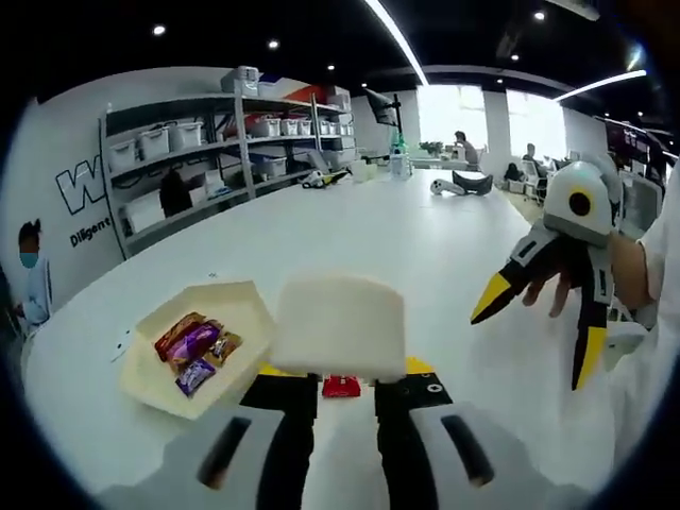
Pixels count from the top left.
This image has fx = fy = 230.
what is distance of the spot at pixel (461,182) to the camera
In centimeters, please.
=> 72.5
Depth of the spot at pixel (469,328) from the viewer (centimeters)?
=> 19.7
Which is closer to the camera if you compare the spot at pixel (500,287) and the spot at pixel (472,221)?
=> spot at pixel (500,287)
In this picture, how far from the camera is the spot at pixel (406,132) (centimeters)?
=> 463.1
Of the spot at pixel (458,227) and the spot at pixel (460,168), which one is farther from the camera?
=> spot at pixel (460,168)
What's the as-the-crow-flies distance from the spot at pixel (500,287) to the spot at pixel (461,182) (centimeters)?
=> 70.9
